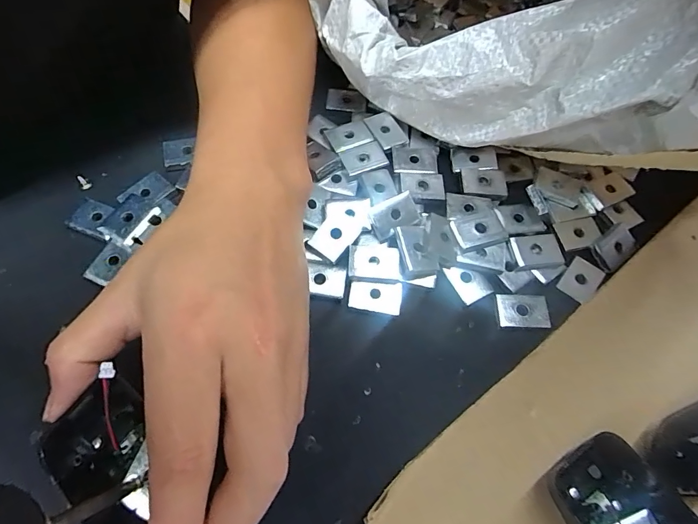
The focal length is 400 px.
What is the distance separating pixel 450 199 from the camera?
0.244 meters

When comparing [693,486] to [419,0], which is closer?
[693,486]

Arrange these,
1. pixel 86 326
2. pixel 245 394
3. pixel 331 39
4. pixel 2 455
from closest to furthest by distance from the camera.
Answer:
pixel 245 394, pixel 86 326, pixel 2 455, pixel 331 39

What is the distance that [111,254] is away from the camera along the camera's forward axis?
220 mm

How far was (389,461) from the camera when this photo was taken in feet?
0.609

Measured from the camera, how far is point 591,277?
9.12 inches

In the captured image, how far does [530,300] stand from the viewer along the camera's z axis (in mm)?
223

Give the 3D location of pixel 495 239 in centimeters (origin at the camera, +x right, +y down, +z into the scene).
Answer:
(8.3, -1.3, 22.9)

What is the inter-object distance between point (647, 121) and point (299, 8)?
0.669 feet

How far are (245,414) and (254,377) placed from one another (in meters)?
0.012

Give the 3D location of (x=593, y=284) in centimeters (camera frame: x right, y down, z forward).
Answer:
(14.0, 1.3, 23.1)

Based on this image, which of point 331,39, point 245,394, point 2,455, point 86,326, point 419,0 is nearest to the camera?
point 245,394

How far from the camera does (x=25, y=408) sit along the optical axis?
188mm

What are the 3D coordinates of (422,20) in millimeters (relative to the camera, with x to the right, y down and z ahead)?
(57, -186, 313)

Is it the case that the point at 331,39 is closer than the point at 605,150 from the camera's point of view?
No

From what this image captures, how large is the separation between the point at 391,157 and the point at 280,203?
0.321 ft

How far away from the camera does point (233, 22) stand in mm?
221

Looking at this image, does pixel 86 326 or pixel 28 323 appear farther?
pixel 28 323

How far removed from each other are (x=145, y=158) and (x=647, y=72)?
27.8 cm

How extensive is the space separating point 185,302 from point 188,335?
0.038ft

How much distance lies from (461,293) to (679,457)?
0.127 metres

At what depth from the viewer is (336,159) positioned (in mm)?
253

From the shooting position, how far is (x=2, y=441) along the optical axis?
18.2 centimetres
